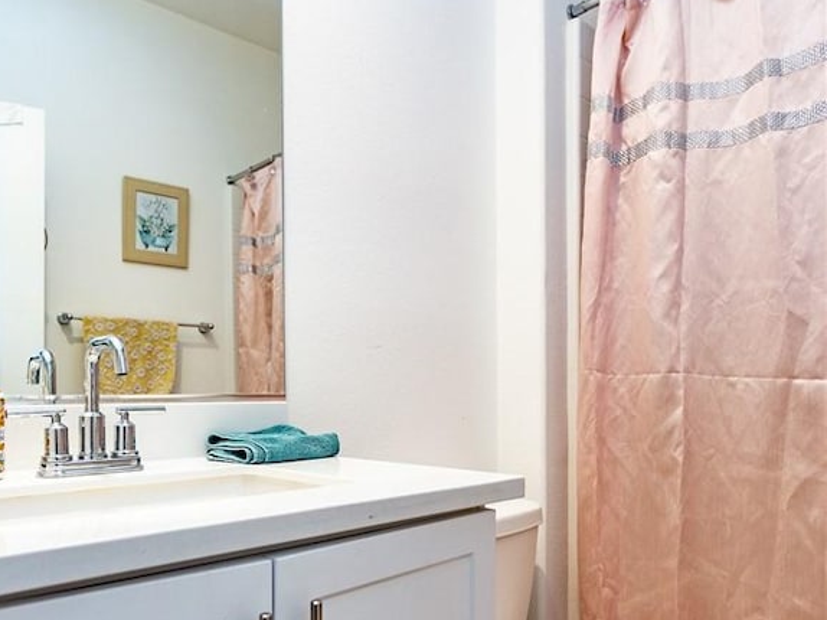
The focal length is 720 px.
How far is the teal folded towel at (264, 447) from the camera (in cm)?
117.5
